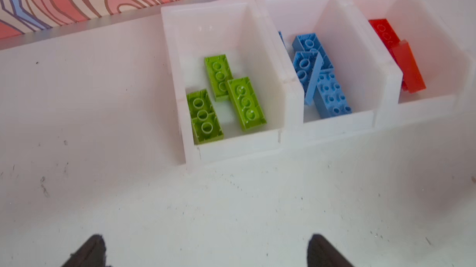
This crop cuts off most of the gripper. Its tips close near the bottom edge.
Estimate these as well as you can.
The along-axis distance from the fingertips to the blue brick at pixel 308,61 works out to 27 centimeters.
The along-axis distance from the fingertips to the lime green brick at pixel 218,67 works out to 28 centimeters.
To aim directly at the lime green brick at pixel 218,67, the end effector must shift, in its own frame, down.
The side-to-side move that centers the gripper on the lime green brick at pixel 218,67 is 2 centimeters right.
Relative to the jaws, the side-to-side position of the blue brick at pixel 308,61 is 14 centimeters right.
